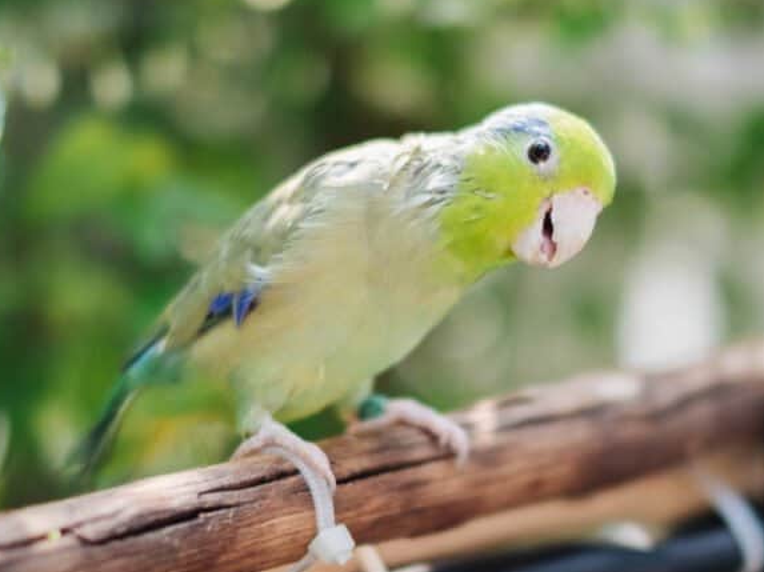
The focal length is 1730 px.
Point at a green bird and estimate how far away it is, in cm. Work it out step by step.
Pixel: (368, 271)
Edge pixels: (78, 455), (594, 131)
Size in the image = √((594 - 78)² + (455 - 131)²) = 609 px
Actual size ≈ 11.3 cm
Depth = focal length · actual size / size in the image = 1730 · 11.3 / 609 = 32.1 cm
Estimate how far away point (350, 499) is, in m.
0.316
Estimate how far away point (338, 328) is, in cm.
32.2
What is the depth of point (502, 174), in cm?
30.4
